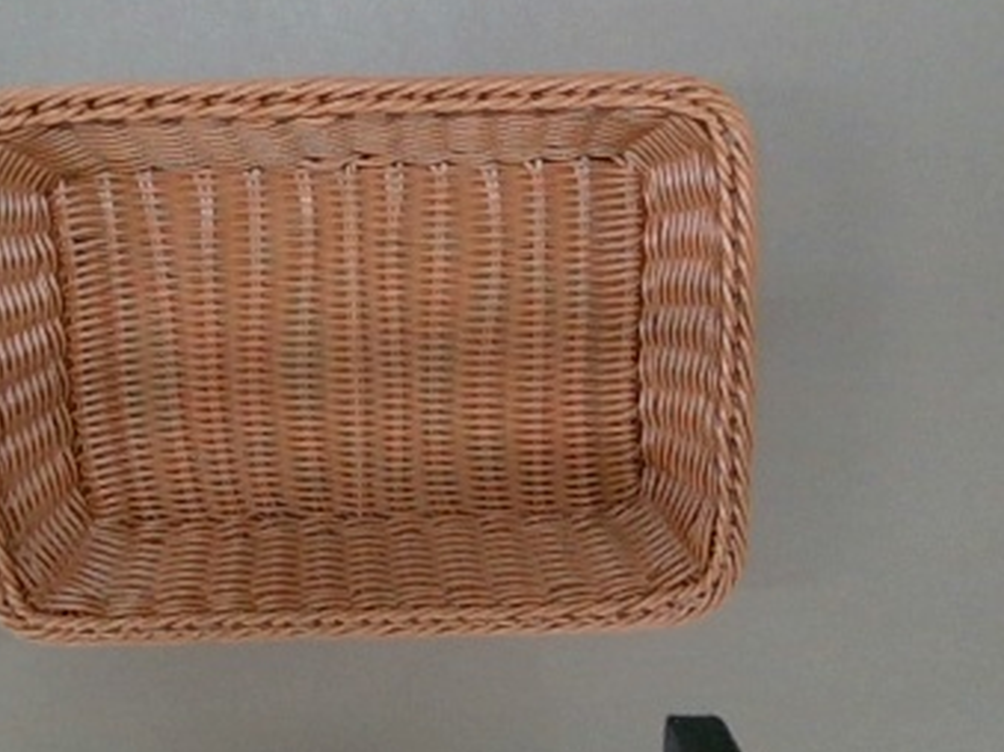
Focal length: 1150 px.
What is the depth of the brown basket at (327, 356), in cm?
49.5
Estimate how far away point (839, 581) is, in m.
0.566
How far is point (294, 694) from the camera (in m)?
0.570
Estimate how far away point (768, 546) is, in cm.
56.3
